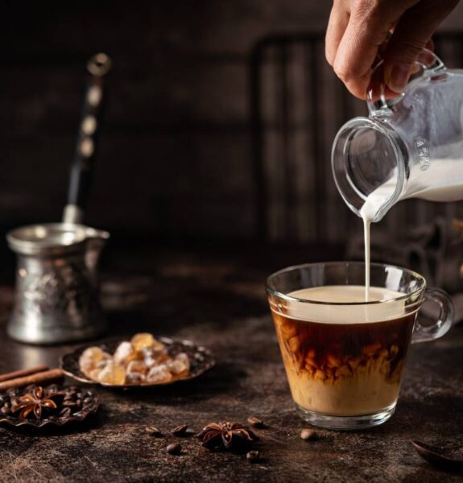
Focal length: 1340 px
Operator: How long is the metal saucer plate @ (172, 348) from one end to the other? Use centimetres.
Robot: approx. 9.3cm
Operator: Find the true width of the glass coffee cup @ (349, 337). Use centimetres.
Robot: approx. 9.2cm
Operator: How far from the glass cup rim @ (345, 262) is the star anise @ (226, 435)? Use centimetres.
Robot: approx. 13.4cm
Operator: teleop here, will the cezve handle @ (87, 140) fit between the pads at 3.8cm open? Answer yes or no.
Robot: yes
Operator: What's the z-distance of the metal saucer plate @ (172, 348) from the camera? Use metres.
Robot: approx. 0.836m
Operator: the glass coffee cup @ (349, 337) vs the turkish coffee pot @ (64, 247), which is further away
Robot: the turkish coffee pot
